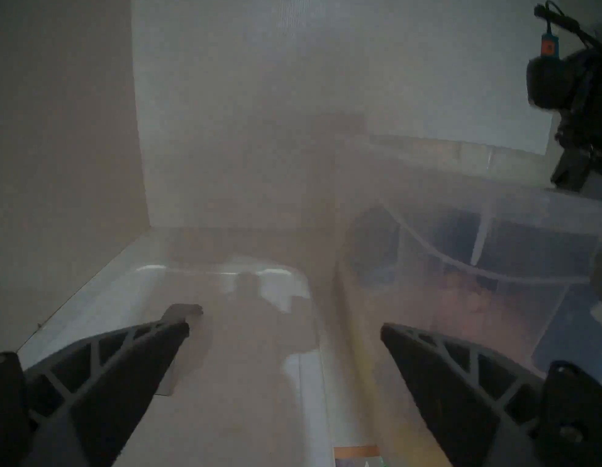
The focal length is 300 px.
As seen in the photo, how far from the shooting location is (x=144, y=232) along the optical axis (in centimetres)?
63.8

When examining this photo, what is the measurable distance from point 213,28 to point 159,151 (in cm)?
27.4

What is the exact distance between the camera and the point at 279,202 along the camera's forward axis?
0.67 meters

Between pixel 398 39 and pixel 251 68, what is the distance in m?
0.30

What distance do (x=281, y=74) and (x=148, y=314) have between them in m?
0.50

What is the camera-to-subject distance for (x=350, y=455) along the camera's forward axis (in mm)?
227

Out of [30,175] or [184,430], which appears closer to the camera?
[184,430]

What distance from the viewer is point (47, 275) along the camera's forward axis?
339 millimetres

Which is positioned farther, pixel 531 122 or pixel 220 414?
pixel 531 122

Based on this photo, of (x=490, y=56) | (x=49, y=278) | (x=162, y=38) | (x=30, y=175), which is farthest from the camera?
(x=490, y=56)

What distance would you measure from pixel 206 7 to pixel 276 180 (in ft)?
1.22

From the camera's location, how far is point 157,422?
22.0 centimetres

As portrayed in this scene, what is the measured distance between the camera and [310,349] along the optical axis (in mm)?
318

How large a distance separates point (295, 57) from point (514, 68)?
19.34 inches

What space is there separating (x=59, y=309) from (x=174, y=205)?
0.35 m

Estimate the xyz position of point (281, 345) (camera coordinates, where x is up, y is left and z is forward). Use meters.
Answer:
(-0.124, 0.021, 0.321)

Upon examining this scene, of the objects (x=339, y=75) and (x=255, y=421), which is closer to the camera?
(x=255, y=421)

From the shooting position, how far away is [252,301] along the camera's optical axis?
0.40 m

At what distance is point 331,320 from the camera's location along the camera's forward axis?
38.1 cm

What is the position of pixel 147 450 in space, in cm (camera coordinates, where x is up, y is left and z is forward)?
(-16.7, 11.7, 19.5)

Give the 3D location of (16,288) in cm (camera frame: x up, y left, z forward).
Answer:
(-6.3, 33.1, 28.1)

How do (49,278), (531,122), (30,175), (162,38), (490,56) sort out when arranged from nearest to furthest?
(30,175) → (49,278) → (162,38) → (490,56) → (531,122)

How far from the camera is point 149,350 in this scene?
3.20 inches
